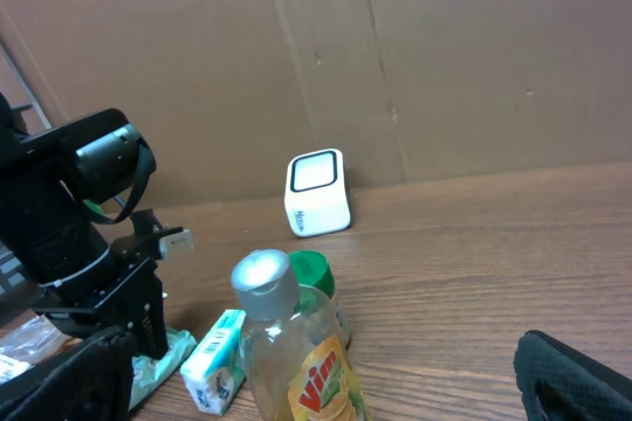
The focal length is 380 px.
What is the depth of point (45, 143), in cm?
27.2
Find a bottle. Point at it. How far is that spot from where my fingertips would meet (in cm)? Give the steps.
Where the fingertips would meet: pixel (334, 347), depth ≈ 9.5 cm
Bottle: pixel (303, 381), depth ≈ 19.7 cm
Forward = object depth − fingertip depth = 19.7 − 9.5 = 10.2 cm
Right of the fingertips ≈ -1.6 cm
Down from the fingertips ≈ 5.5 cm
Total distance = √(forward² + right² + down²) = √(10.2² + (-1.6)² + 5.5²) = 11.7 cm
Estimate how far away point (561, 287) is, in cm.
34.0
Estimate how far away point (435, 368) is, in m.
0.299
